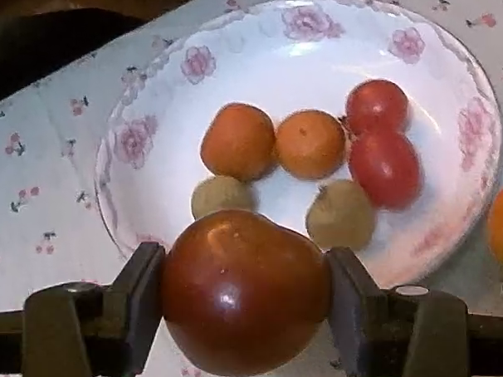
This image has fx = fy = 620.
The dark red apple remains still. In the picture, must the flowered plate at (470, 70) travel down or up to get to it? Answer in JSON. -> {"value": "down"}
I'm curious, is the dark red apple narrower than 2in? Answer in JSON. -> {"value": true}
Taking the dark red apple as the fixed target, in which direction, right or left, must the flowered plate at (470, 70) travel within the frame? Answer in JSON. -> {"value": "left"}
